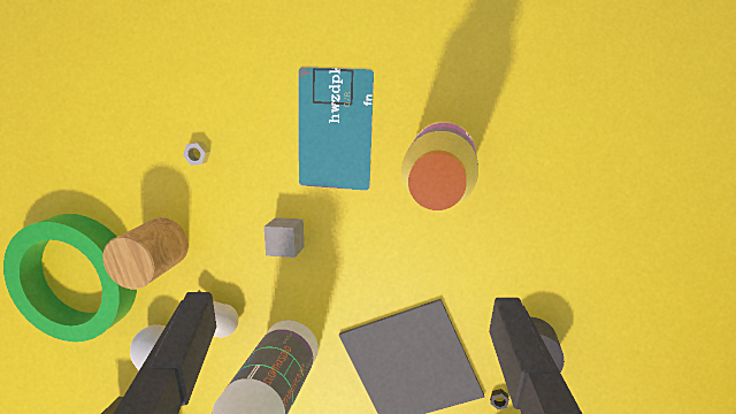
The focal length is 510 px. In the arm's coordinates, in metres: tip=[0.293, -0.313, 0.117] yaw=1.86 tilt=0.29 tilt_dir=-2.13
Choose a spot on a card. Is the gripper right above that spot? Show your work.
Card: pixel (335, 127)
Going straight down, the gripper lands at: (411, 183)
Gap right in the image ≈ -0.065 m
Gap up in the image ≈ 0.016 m
Image right, in the arm's axes = (cos(yaw), sin(yaw)) = (cos(1.86), sin(1.86)) = (-0.285, 0.958)
Image up, in the arm's axes = (-sin(yaw), cos(yaw)) = (-0.958, -0.285)
Move = gap right · image right + gap up · image up = -0.065 · (-0.285, 0.958) + 0.016 · (-0.958, -0.285) = (0.003, -0.067) m
Goal = tip + move = (0.293, -0.313) + (0.003, -0.067) = (0.296, -0.380) m
Length of the move = √(0.003² + (-0.067)²) = 0.067 m
Lined up (within 0.02 m)? 0.067 ≥ 0.02, so no
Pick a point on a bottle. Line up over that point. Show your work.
Bottle: pixel (441, 166)
Going straight down, the gripper lands at: (411, 183)
Gap right in the image ≈ 0.015 m
Gap up in the image ≈ 0.010 m
Image right, in the arm's axes = (cos(yaw), sin(yaw)) = (cos(1.86), sin(1.86)) = (-0.285, 0.958)
Image up, in the arm's axes = (-sin(yaw), cos(yaw)) = (-0.958, -0.285)
Move = gap right · image right + gap up · image up = 0.015 · (-0.285, 0.958) + 0.010 · (-0.958, -0.285) = (-0.014, 0.012) m
Goal = tip + move = (0.293, -0.313) + (-0.014, 0.012) = (0.279, -0.301) m
Length of the move = √((-0.014)² + 0.012²) = 0.018 m
Lined up before moving (within 0.02 m)? 0.018 < 0.02, so yes
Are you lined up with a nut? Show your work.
Nut: pixel (191, 155)
Going straight down, the gripper lands at: (411, 183)
Gap right in the image ≈ -0.176 m
Gap up in the image ≈ -0.010 m, after correcting for the viewing angle (in raw pixels, the point is above the landing spot)
Image right, in the arm's axes = (cos(yaw), sin(yaw)) = (cos(1.86), sin(1.86)) = (-0.285, 0.958)
Image up, in the arm's axes = (-sin(yaw), cos(yaw)) = (-0.958, -0.285)
Move = gap right · image right + gap up · image up = -0.176 · (-0.285, 0.958) + (-0.010) · (-0.958, -0.285) = (0.060, -0.166) m
Goal = tip + move = (0.293, -0.313) + (0.060, -0.166) = (0.353, -0.479) m
Length of the move = √(0.060² + (-0.166)²) = 0.177 m
Lined up (within 0.02 m)? 0.177 ≥ 0.02, so no
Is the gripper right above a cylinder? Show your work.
Cylinder: pixel (145, 252)
Going straight down, the gripper lands at: (411, 183)
Gap right in the image ≈ -0.192 m
Gap up in the image ≈ -0.073 m
Image right, in the arm's axes = (cos(yaw), sin(yaw)) = (cos(1.86), sin(1.86)) = (-0.285, 0.958)
Image up, in the arm's axes = (-sin(yaw), cos(yaw)) = (-0.958, -0.285)
Move = gap right · image right + gap up · image up = -0.192 · (-0.285, 0.958) + (-0.073) · (-0.958, -0.285) = (0.125, -0.163) m
Goal = tip + move = (0.293, -0.313) + (0.125, -0.163) = (0.418, -0.476) m
Length of the move = √(0.125² + (-0.163)²) = 0.205 m
Lined up (within 0.02 m)? 0.205 ≥ 0.02, so no
